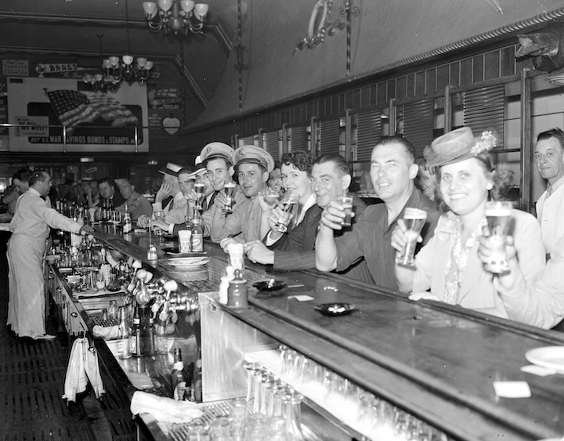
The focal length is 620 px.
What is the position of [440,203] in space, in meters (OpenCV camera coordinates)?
(0.67, -0.07, 2.60)

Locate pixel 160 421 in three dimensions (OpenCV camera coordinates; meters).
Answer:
(-0.46, 0.76, 2.34)

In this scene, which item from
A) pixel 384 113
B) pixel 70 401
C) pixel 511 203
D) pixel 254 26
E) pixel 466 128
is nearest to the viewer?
pixel 511 203

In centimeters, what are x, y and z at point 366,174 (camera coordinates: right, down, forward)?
(105, -57, 768)

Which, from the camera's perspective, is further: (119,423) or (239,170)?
(239,170)

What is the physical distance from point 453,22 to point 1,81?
1401 cm

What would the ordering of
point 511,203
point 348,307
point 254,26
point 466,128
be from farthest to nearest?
point 254,26 > point 466,128 > point 348,307 > point 511,203

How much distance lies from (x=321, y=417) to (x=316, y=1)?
7.36m

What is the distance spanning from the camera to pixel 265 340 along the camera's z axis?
250 cm

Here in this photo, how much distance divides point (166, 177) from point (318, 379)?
8251 millimetres

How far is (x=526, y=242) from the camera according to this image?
203 centimetres

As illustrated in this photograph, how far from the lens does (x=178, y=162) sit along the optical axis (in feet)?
55.3

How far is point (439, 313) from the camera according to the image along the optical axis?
186 centimetres

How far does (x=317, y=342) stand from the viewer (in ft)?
5.37

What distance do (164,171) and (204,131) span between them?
6.03m

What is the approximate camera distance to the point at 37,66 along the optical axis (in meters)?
16.5

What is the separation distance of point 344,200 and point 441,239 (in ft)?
1.36

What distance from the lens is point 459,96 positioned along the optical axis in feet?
19.8

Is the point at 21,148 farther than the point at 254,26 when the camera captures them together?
Yes

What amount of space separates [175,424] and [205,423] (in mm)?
155

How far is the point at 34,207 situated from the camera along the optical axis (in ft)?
23.7

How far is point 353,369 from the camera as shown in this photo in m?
1.39
